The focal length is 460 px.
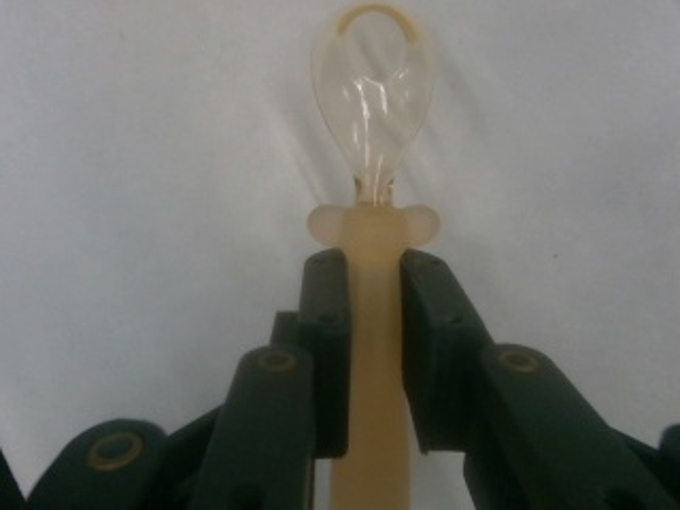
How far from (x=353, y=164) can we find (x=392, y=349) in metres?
0.042

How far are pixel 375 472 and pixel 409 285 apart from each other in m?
0.035

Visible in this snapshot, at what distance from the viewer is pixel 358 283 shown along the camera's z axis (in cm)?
8.9

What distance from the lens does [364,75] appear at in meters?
0.101

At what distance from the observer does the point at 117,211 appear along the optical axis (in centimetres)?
12.4

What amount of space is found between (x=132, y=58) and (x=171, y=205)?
4.2 cm

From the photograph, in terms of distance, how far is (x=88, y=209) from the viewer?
124 mm

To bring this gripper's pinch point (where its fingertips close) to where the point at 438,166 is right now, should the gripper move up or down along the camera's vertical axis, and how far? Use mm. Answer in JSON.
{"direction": "up", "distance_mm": 30}

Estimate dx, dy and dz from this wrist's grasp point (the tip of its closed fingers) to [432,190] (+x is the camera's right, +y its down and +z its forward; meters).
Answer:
(0.018, -0.024, 0.012)

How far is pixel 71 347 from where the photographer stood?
0.123 m

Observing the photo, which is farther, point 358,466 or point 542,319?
point 542,319

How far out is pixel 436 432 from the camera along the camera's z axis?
0.234 ft

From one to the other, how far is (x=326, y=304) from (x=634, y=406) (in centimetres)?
9.7

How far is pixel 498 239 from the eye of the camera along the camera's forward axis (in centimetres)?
12.4

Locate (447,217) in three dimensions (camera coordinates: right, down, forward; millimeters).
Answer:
(29, -10, 124)

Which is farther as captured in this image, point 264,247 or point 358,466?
point 264,247

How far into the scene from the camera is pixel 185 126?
125 millimetres

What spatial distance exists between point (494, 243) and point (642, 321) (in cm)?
4.4

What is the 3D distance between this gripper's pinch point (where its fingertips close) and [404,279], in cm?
2.7

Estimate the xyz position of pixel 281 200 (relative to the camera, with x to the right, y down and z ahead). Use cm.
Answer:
(-1.6, -1.5, 12.4)

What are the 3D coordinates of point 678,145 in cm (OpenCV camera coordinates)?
(9.0, -2.9, 12.4)

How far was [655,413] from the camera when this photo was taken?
12.2cm

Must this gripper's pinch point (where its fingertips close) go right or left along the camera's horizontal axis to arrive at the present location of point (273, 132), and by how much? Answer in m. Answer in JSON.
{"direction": "left", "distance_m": 0.025}
